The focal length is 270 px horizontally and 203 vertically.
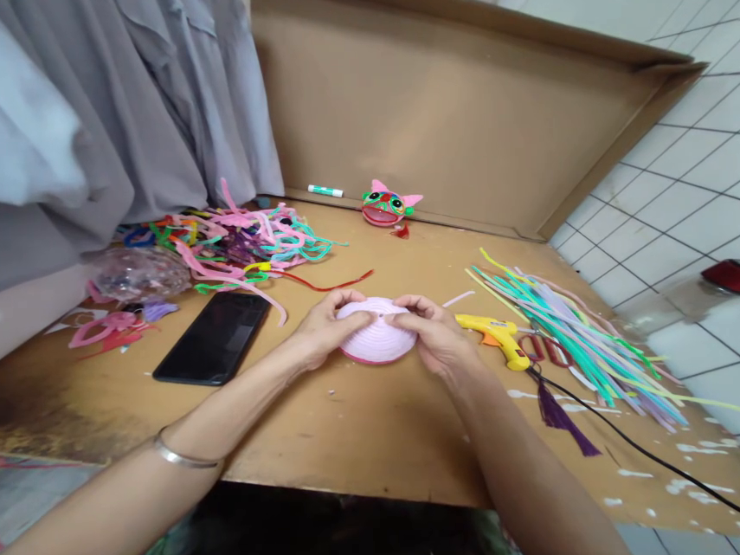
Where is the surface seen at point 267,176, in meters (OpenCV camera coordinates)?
(-0.212, -0.275, 0.566)

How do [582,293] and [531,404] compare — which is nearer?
[531,404]

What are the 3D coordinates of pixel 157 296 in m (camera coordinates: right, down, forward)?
(-0.266, 0.032, 0.331)

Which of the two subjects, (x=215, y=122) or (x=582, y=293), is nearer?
(x=215, y=122)

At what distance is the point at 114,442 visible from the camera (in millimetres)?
229

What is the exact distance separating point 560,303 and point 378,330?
0.41m

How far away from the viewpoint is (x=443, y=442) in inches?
11.20

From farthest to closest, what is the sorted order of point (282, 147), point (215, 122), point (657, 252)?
1. point (282, 147)
2. point (657, 252)
3. point (215, 122)

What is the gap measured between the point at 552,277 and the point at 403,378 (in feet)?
1.72

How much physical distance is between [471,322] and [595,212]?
1.847ft

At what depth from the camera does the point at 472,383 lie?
246 mm

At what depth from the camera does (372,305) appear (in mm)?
310

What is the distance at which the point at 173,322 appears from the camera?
13.45 inches

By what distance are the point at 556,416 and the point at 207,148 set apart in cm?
68.2

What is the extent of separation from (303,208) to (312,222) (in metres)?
0.07

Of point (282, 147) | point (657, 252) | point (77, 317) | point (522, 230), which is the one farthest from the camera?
point (522, 230)

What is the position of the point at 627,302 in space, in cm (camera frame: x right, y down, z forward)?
(51.7, 6.9, 55.5)

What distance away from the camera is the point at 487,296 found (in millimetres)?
521

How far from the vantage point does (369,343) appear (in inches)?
11.31

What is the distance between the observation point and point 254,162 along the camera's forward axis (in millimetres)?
543

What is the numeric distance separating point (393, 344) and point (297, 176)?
68.4 centimetres

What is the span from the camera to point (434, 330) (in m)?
0.26
